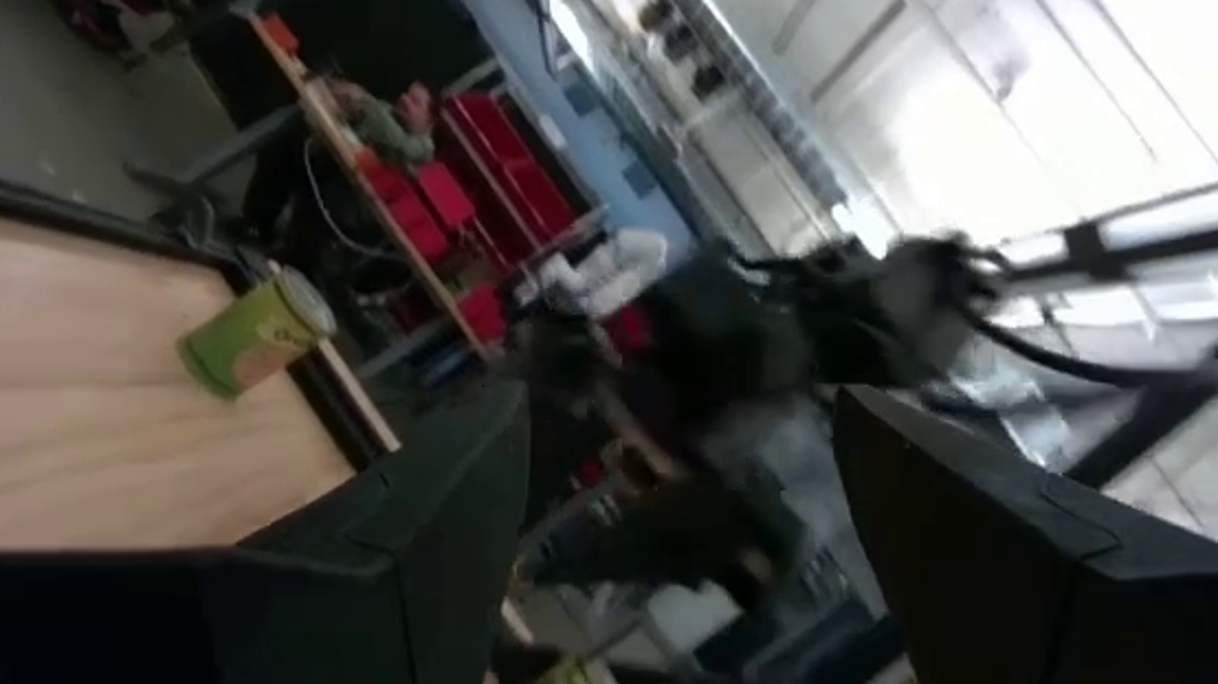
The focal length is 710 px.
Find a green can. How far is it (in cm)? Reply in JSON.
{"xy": [273, 324], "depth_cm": 57.2}
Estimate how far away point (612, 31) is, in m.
4.852
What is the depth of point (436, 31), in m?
4.344
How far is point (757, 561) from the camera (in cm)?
28.8
